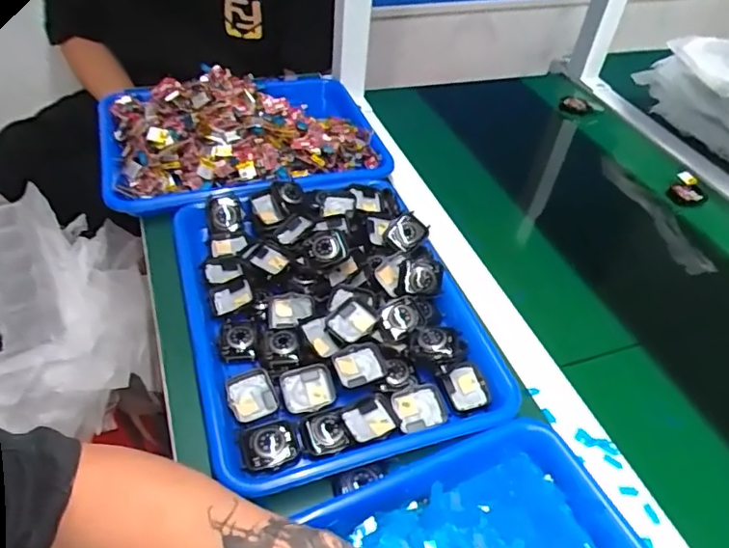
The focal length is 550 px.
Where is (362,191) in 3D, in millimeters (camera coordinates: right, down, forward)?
(-3, -93, 621)

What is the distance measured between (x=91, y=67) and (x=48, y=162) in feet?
1.053

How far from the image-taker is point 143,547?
33.3cm

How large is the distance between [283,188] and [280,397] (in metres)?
0.231

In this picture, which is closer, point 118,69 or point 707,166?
point 707,166

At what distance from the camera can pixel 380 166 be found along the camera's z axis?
0.652m

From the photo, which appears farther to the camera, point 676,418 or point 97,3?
point 97,3

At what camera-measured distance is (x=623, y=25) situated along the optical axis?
1716 millimetres

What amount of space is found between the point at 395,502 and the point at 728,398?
1036mm

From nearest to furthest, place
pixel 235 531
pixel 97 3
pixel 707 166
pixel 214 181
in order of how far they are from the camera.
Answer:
pixel 235 531 → pixel 214 181 → pixel 707 166 → pixel 97 3

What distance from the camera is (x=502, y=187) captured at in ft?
3.845

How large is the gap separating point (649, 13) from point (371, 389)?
1.751m

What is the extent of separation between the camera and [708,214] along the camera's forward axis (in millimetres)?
726

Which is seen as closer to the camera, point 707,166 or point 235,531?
point 235,531

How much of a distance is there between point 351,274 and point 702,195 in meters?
0.491

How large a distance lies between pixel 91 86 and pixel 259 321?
0.856 m

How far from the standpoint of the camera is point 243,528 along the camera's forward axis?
326mm

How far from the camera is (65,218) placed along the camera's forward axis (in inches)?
32.57

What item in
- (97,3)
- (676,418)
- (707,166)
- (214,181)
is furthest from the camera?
(97,3)

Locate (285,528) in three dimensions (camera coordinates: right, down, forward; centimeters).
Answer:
(-4.7, 15.0, 32.7)

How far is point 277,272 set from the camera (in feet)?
1.783

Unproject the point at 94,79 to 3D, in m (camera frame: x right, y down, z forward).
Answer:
(-0.537, -0.386, 1.097)

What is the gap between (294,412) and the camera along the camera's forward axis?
450 mm
